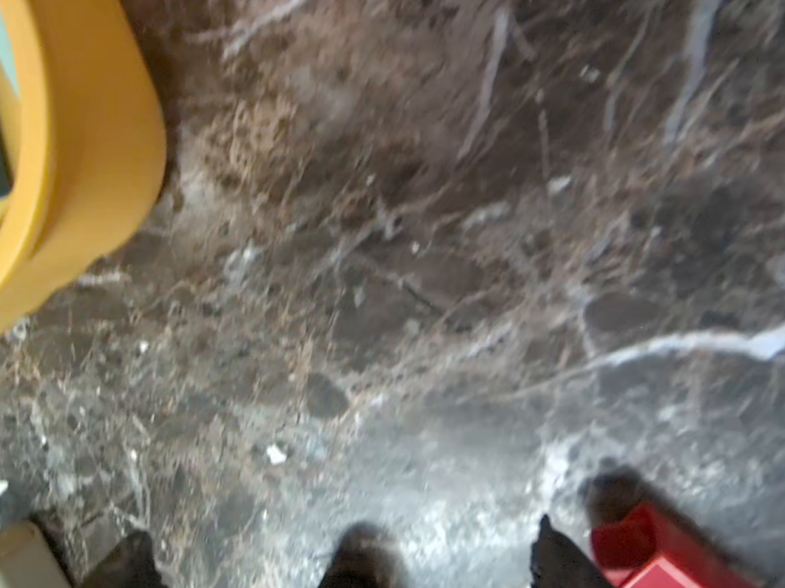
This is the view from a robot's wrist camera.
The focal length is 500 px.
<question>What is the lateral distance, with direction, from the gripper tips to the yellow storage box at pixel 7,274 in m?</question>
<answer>left 0.08</answer>
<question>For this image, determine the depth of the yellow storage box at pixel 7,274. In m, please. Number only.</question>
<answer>0.12</answer>
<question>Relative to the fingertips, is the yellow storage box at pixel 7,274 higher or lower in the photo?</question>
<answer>higher</answer>
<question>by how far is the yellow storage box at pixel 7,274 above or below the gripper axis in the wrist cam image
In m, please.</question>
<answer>up 0.03</answer>
